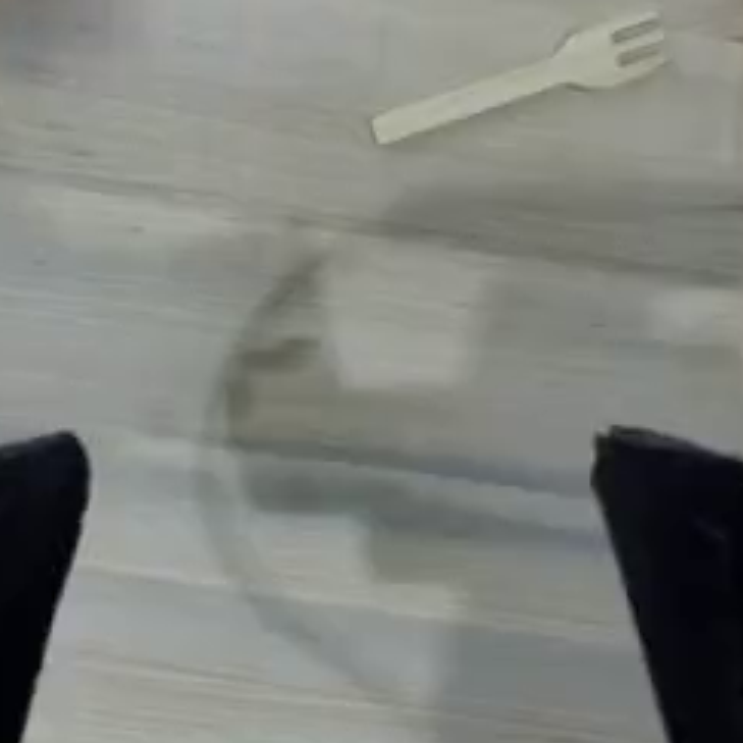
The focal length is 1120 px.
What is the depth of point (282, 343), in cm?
42.9
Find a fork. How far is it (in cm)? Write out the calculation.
Pixel: (609, 53)
Edges: (370, 123), (661, 39)
Apparent span = √((661 - 370)² + (123 - 39)²) = 303 px
Real span ≈ 11.2 cm
Depth = focal length · real span / apparent span = 1120 · 11.2 / 303 = 41.4 cm
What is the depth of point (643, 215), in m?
0.422
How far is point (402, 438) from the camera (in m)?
0.433
